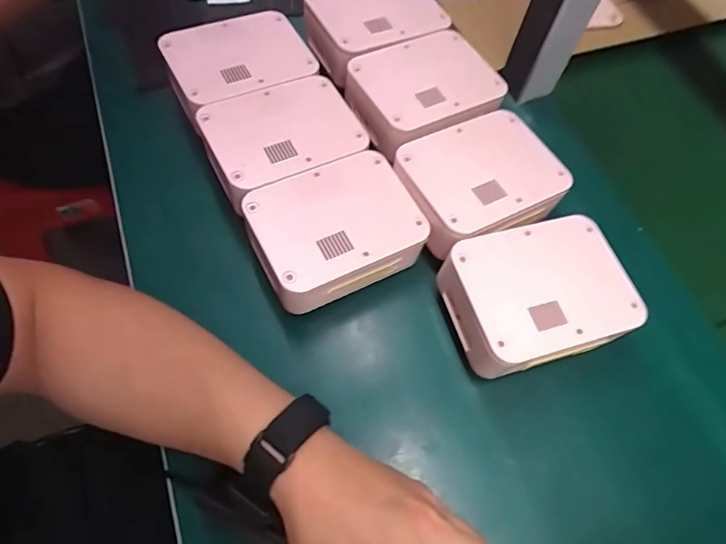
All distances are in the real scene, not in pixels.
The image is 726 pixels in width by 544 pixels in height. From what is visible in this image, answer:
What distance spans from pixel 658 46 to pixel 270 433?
1.929ft

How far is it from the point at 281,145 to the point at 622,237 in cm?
31.3

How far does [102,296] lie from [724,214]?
0.55 metres

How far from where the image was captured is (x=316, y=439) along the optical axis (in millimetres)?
297

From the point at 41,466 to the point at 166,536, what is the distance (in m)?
0.13

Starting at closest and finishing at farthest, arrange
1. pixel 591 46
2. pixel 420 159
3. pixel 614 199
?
pixel 420 159 < pixel 614 199 < pixel 591 46

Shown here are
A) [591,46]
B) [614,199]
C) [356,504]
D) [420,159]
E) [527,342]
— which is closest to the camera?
[356,504]

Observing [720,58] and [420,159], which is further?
[720,58]

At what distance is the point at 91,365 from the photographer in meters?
0.30

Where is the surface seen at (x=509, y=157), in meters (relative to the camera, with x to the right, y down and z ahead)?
(0.121, -0.094, 0.393)

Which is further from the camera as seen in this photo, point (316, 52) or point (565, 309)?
point (316, 52)

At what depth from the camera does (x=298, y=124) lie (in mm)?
411

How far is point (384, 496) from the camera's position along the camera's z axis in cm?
27.4

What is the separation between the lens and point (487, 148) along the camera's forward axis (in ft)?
1.30

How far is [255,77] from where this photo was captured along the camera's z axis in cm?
43.0

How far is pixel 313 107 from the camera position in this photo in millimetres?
422

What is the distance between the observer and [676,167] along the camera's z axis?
0.47 meters

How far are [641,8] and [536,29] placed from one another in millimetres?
233

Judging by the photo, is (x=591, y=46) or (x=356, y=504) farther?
(x=591, y=46)

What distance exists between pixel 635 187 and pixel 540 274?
0.19 metres

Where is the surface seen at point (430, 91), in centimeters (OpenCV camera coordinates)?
(6.0, -16.1, 42.3)

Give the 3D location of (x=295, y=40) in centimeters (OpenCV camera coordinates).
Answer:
(-6.5, -22.6, 46.4)

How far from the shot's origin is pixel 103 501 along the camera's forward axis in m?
0.42
